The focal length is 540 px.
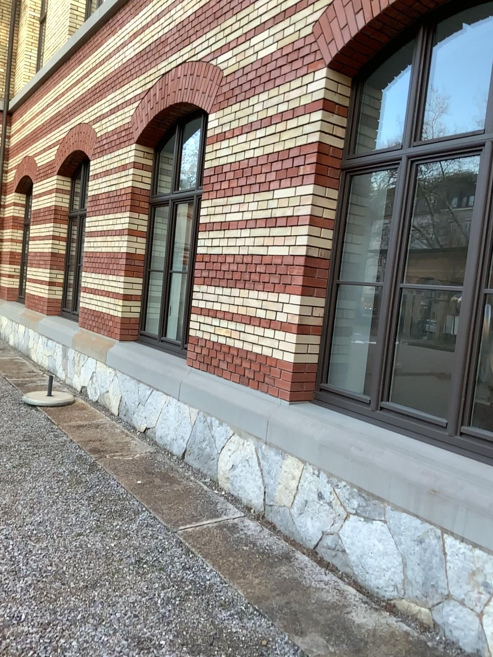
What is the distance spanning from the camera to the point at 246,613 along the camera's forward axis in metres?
2.73

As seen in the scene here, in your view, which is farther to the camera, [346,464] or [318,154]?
[318,154]

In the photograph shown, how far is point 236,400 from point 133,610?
187cm

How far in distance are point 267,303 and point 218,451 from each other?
1299 mm

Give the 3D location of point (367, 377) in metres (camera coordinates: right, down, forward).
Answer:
(0.83, 0.38, 3.70)

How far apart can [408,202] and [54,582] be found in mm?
2988

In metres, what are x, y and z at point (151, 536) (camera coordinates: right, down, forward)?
(-0.60, 1.36, 3.45)

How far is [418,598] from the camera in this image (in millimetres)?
2775

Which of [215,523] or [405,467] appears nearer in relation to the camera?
[405,467]

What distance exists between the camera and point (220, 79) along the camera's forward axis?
488 cm

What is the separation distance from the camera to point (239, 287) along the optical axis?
4.47 m

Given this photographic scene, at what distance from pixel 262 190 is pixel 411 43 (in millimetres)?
1419

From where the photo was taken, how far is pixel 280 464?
3775mm

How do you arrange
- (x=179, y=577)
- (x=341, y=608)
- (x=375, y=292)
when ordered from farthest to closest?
(x=375, y=292) → (x=179, y=577) → (x=341, y=608)

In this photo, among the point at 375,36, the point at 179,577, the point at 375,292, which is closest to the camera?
the point at 179,577

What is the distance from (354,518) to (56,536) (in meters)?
1.81

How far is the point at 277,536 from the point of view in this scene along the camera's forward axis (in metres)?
3.65

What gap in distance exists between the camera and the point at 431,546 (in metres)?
2.72

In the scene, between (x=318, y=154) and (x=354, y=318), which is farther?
(x=354, y=318)

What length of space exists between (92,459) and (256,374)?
1.72m

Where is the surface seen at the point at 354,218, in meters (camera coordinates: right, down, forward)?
(0.83, -0.79, 4.15)

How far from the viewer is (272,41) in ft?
13.9

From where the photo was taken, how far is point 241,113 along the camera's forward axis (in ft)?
15.0
